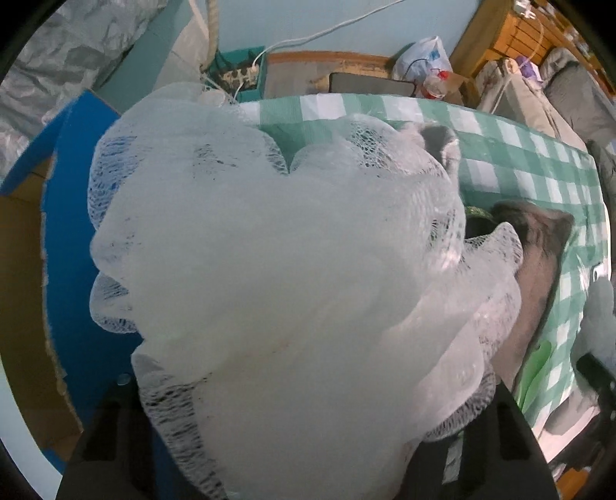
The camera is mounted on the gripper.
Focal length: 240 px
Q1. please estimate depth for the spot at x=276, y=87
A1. The spot at x=276, y=87 sits 90.9 cm from the camera.

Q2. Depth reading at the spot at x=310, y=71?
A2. The estimated depth of the spot at x=310, y=71 from the camera is 90.9 cm.

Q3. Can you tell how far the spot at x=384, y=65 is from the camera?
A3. Seen from the camera, the spot at x=384, y=65 lies at a depth of 88.8 cm.

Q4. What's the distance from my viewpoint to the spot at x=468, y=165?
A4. The depth of the spot at x=468, y=165 is 15.8 cm.

